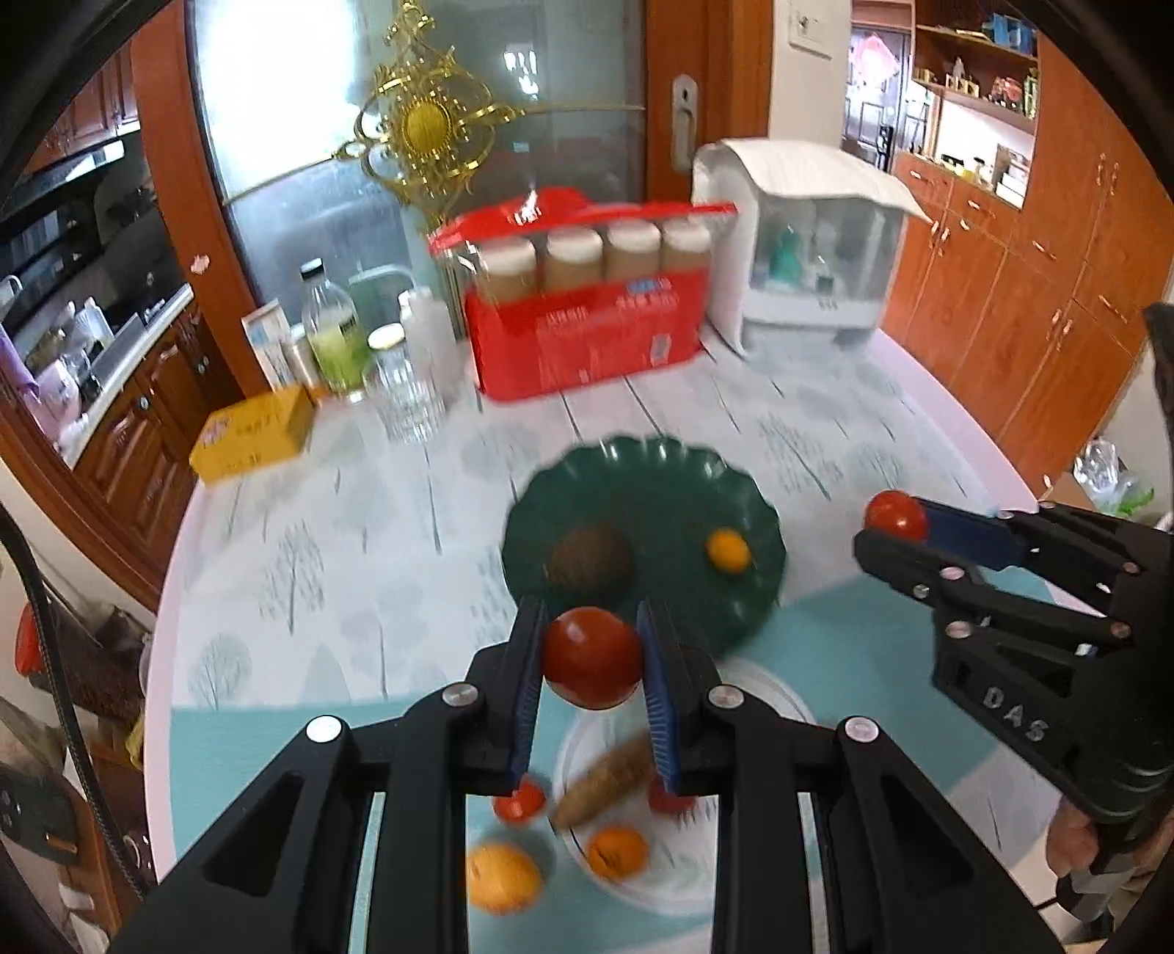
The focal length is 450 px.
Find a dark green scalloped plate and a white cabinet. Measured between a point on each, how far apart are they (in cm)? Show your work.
Dark green scalloped plate: pixel (661, 470), depth ≈ 44.0 cm
White cabinet: pixel (815, 243), depth ≈ 45.5 cm
Difference in the image plane ≈ 37.0 cm
Depth difference = 45.5 − 44.0 = 1.5 cm
Total distance = √(difference in the image plane² + depth difference²) = √(37.0² + 1.5²) = 37.0 cm
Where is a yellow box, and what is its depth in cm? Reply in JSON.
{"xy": [254, 434], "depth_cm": 46.2}
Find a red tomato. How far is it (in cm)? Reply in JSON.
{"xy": [593, 661], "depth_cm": 10.3}
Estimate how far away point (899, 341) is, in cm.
178.9
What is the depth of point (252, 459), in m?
0.48
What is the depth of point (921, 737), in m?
0.26
